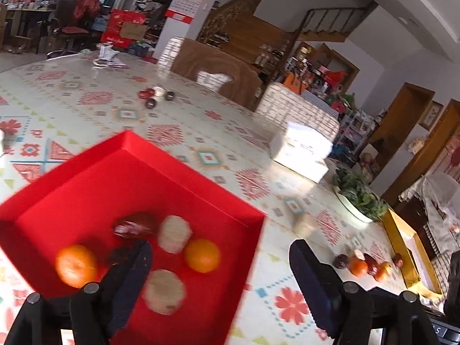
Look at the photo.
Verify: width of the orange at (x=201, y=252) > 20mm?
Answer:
Yes
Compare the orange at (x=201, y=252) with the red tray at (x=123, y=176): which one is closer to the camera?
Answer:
The orange
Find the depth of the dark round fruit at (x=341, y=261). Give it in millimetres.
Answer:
About 311mm
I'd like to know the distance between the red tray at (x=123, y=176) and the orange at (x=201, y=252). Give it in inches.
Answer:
About 5.8in
